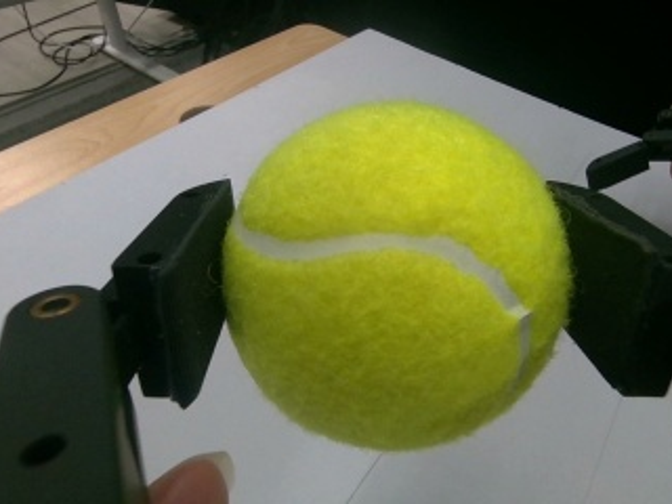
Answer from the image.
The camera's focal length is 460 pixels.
| the ball located at [395, 276] distance from viewpoint | 7.3 centimeters. |
| the spot at pixel [570, 76] depth | 92.8 centimeters. |
| camera range to the spot at pixel [192, 40] | 197.8 centimeters. |
| point-to-point distance the spot at pixel [175, 122]–the ball located at [395, 276] | 42.9 centimeters. |
| farther target (the spot at pixel [51, 360], the spot at pixel [175, 122]) | The spot at pixel [175, 122]. |
| the spot at pixel [389, 204] depth estimate | 7.4 centimeters. |
| point-to-point distance the spot at pixel [51, 360]–the spot at pixel [570, 76] | 108.4 centimeters. |
| lens-to-spot at pixel [135, 122] distance | 44.4 centimeters. |
